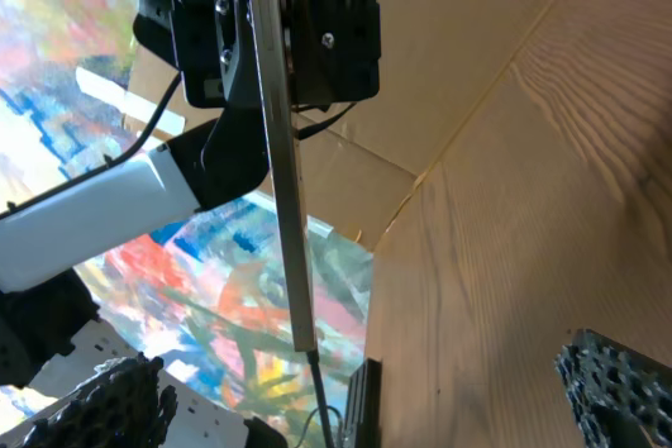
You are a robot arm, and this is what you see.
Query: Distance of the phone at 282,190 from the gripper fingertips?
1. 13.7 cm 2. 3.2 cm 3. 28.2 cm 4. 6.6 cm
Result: 4
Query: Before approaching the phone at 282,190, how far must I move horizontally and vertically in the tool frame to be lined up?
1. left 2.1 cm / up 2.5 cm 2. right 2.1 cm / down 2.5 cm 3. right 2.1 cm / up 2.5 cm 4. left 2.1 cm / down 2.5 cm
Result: 1
